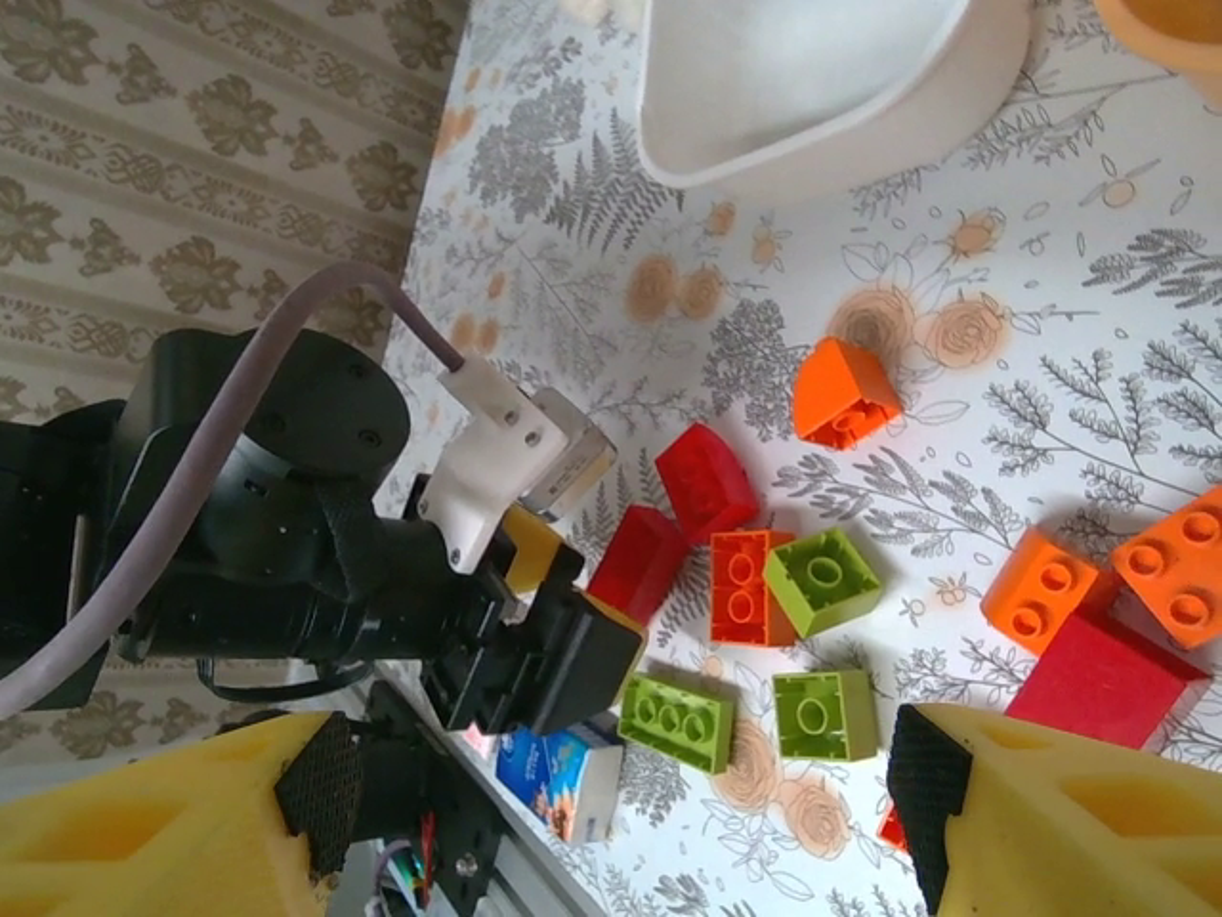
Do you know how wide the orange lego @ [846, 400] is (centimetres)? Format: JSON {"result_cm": 4.0}
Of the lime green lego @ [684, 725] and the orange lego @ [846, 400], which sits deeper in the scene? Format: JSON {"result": "lime green lego"}
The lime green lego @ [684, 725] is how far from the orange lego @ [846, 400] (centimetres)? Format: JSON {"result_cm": 16.6}
